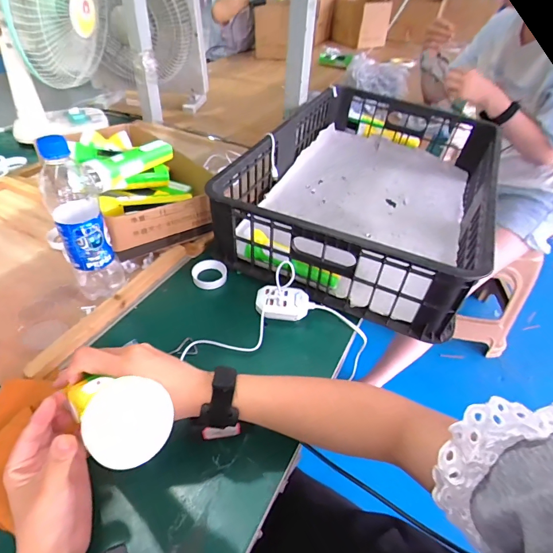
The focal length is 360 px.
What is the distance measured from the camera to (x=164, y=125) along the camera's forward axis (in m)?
1.035

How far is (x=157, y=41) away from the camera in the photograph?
0.994 meters

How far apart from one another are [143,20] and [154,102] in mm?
193

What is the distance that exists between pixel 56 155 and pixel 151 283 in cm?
22.8

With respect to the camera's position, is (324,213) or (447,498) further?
(324,213)

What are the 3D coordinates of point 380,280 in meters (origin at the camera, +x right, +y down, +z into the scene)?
(0.143, 0.006, 0.499)

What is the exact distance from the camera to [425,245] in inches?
27.04

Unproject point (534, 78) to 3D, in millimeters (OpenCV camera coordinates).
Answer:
(684, -524, 951)

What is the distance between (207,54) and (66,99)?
971 millimetres

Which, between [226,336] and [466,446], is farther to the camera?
[226,336]

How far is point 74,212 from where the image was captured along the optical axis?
0.458 meters

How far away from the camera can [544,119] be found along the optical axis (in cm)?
96.8

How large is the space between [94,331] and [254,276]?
0.250 meters

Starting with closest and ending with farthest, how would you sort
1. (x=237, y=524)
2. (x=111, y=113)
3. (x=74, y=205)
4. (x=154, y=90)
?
1. (x=237, y=524)
2. (x=74, y=205)
3. (x=154, y=90)
4. (x=111, y=113)

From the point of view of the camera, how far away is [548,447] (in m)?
0.249

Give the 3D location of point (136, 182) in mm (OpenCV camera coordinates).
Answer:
(-256, -172, 653)

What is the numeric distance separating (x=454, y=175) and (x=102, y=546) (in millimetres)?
1011

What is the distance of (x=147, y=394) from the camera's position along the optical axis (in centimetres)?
24.4

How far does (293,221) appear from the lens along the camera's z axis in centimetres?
48.2

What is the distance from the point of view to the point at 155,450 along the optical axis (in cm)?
23.6

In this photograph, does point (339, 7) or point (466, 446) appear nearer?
point (466, 446)

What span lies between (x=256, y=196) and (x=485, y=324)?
4.110 ft

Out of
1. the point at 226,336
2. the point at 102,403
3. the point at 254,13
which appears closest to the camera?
the point at 102,403
